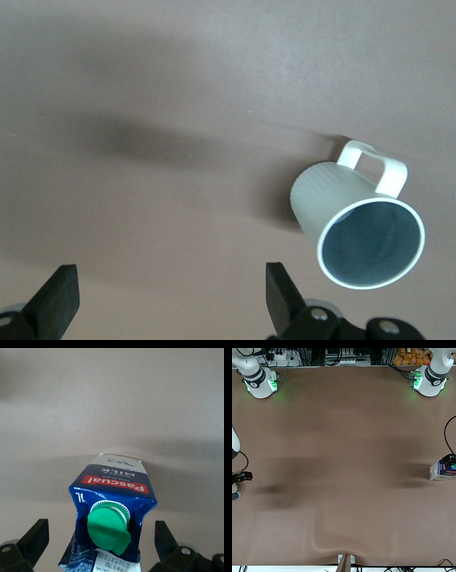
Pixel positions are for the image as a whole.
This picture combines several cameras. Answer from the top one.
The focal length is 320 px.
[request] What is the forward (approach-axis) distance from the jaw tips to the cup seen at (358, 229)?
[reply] Looks like 5.6 in.
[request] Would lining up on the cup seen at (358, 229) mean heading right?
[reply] yes
